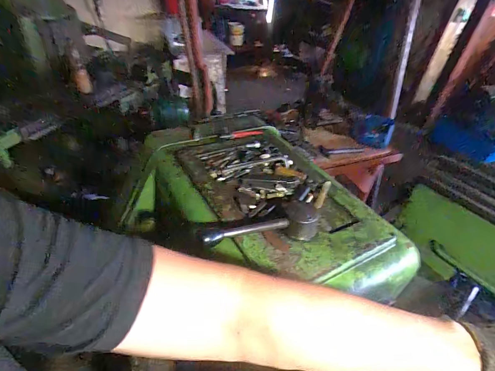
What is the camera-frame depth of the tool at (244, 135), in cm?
77.2
